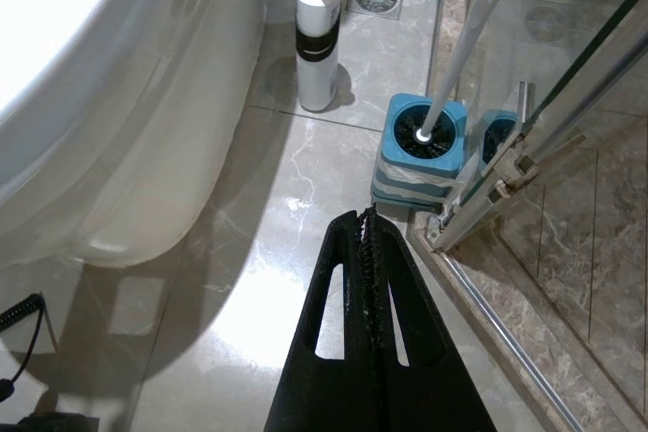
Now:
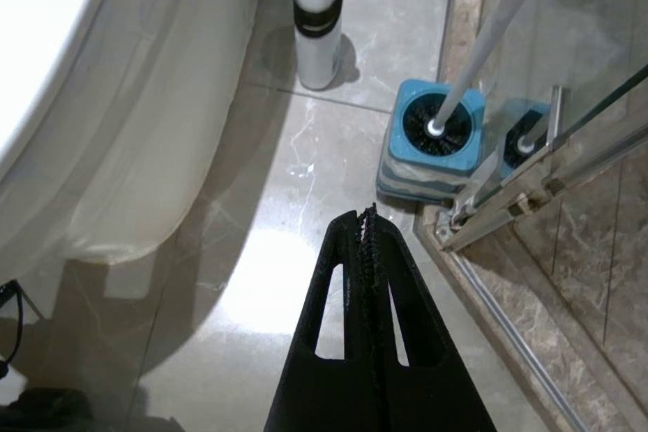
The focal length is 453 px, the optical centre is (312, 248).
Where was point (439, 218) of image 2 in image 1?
[429, 222]
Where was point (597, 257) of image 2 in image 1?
[578, 260]
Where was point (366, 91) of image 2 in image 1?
[361, 113]
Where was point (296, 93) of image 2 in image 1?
[297, 115]
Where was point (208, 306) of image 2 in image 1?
[216, 308]
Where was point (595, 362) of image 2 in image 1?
[582, 359]
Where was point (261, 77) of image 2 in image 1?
[265, 100]
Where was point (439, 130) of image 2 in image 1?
[426, 136]
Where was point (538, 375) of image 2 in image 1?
[528, 369]
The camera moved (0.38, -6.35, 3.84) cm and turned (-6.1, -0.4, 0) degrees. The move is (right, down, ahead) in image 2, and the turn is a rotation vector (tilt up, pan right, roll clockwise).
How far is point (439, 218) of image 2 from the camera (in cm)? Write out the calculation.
In image 1: (429, 222)
Lens distortion: small
Corrected for the turn = (429, 222) rotated by (6.1, 0.4, 0) degrees = (434, 173)
Parallax in y = 173 − 218 = -45 px
Pixels from centre = 173 − 248 = -75 px
Depth = (focal length × move down − pixels from centre × move ahead) / parallax = (453 × (-6.35) − (-75) × 3.84) / (-45) = (-2876.55 − (-288)) / (-45) = -2588.55 / (-45) = 57.5 cm
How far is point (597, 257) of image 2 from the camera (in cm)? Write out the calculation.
In image 1: (578, 260)
Lens distortion: small
Corrected for the turn = (578, 260) rotated by (6.1, 0.4, 0) degrees = (583, 212)
Parallax in y = 212 − 257 = -45 px
Pixels from centre = 212 − 248 = -36 px
Depth = (focal length × move down − pixels from centre × move ahead) / parallax = (453 × (-6.35) − (-36) × 3.84) / (-45) = (-2876.55 − (-138.24)) / (-45) = -2738.31 / (-45) = 60.9 cm
